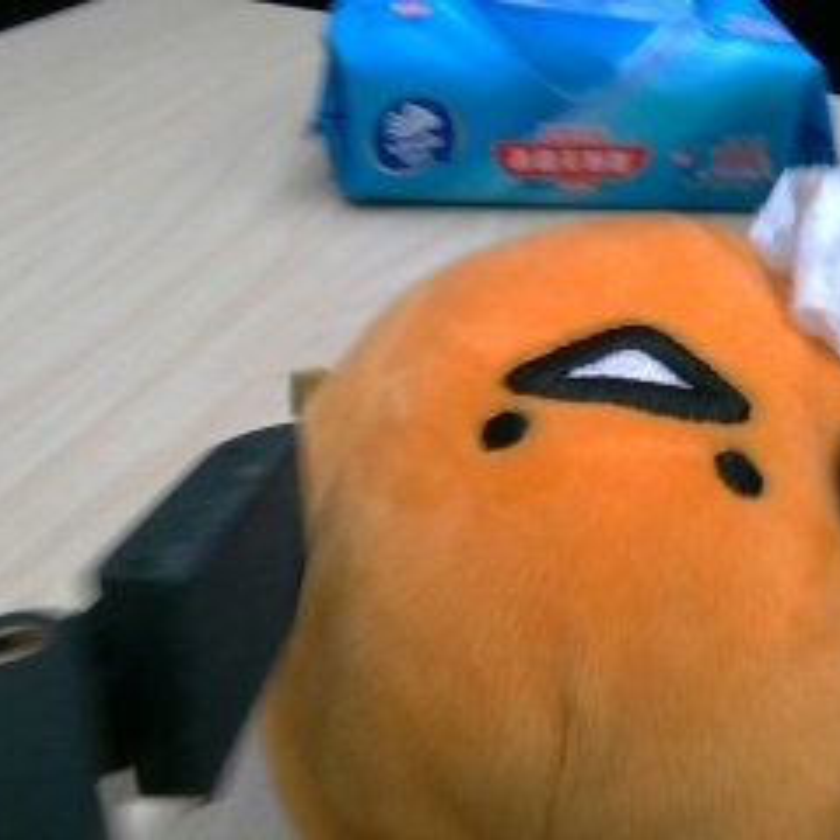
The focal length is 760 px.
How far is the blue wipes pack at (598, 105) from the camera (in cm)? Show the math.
True span ≈ 19.8 cm
Edges: (320, 105), (827, 105)
Apparent span = 827 − 320 = 507 px
Distance from the camera = focal length × true span / apparent span = 760 × 19.8 / 507 = 29.7 cm
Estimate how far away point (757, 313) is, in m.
0.108
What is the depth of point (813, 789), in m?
0.075
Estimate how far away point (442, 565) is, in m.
0.084
